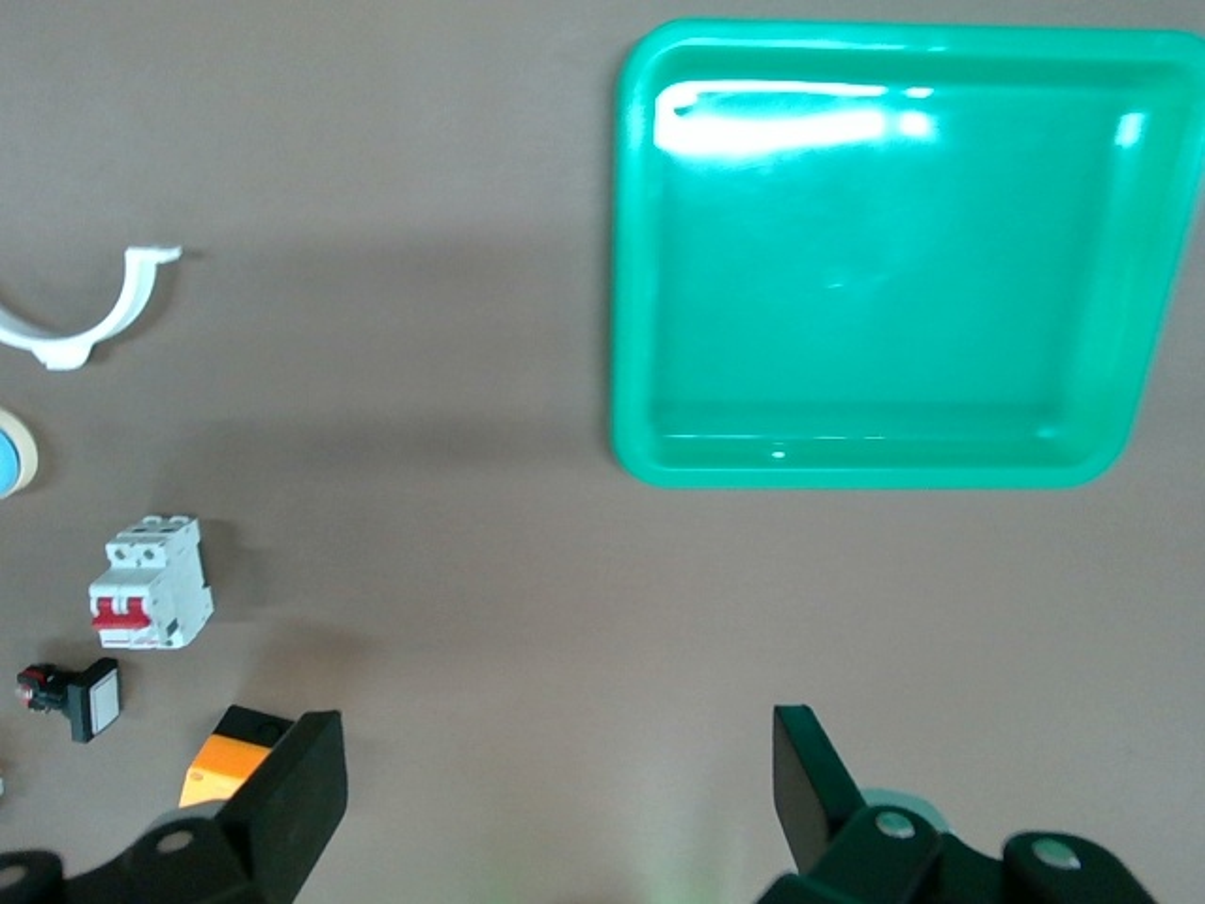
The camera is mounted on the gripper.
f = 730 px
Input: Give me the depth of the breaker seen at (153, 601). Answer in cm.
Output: Approx. 44.1 cm.
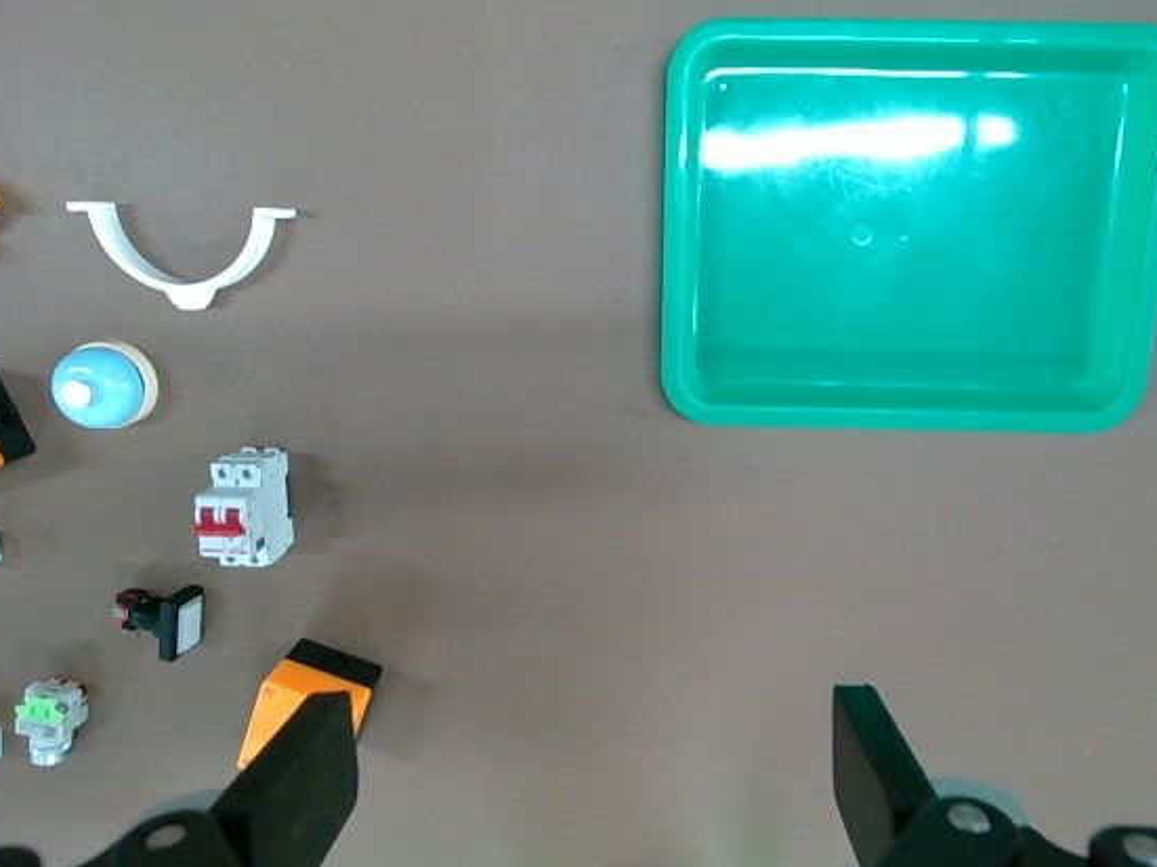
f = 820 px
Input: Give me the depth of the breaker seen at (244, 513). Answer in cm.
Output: Approx. 55.0 cm.
